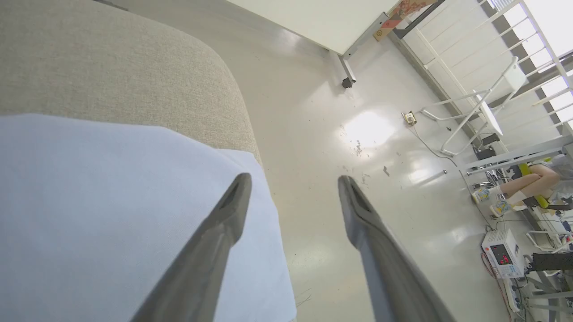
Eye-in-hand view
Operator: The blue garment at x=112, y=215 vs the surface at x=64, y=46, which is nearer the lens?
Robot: blue garment at x=112, y=215
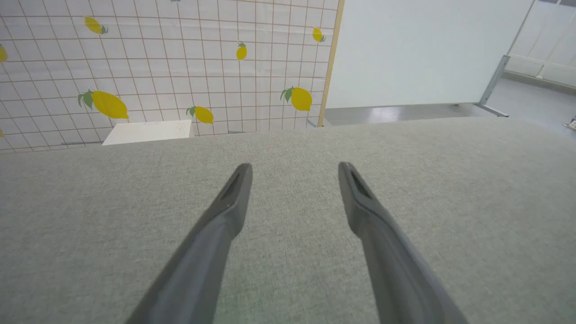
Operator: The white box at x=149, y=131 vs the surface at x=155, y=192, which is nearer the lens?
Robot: surface at x=155, y=192
